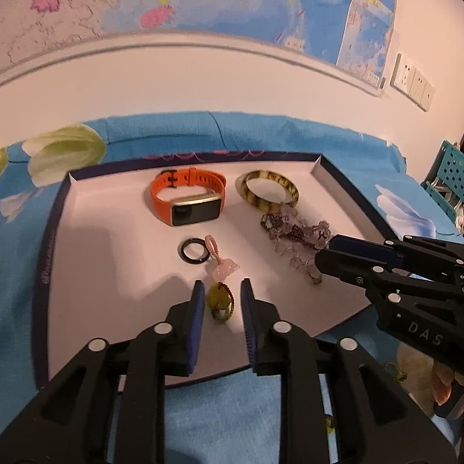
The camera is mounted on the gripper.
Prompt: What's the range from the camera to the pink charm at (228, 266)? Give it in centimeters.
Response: Approximately 15.2cm.

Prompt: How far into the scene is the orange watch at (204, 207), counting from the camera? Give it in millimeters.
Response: Maybe 173mm.

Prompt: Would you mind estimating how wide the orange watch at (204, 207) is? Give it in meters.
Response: Approximately 0.060m.

